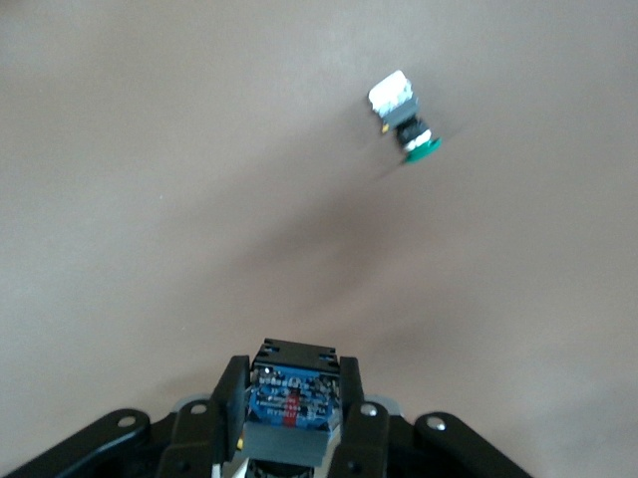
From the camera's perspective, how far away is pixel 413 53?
1.166ft

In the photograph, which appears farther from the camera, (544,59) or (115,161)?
(115,161)

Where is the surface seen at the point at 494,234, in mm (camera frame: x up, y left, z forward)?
(6, -184, 409)

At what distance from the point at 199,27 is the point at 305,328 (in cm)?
33.6

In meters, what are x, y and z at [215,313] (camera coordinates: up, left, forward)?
(-0.087, 0.127, 0.461)

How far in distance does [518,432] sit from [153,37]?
622 mm

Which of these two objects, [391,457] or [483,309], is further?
[483,309]

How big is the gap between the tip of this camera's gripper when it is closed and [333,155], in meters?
0.27

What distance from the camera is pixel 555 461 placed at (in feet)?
1.66

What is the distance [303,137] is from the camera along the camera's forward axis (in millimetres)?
388

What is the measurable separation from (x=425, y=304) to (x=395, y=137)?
190 mm

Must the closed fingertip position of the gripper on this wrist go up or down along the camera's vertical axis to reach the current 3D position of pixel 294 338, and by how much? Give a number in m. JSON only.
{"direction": "down", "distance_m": 0.058}

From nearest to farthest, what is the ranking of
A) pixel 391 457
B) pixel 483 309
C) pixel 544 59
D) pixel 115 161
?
1. pixel 391 457
2. pixel 544 59
3. pixel 115 161
4. pixel 483 309

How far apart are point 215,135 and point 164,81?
0.231ft

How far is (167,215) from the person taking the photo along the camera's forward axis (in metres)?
0.42

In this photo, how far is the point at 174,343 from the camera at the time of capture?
1.570 feet

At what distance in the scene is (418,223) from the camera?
0.41 m

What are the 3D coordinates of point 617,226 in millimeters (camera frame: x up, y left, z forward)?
(15, -308, 398)

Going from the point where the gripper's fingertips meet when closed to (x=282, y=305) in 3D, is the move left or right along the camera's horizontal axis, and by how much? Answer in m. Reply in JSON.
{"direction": "left", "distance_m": 0.035}

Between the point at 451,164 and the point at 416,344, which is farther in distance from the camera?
the point at 416,344

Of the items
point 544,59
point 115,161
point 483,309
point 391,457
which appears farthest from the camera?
point 483,309

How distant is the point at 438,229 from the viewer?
41.1 centimetres

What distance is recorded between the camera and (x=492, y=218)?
40.3 cm

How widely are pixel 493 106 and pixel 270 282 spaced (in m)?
0.29

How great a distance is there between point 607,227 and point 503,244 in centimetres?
10.6

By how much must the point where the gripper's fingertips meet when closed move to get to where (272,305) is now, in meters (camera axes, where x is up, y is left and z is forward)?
(-0.016, 0.047, 0.290)

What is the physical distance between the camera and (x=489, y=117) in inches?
14.56
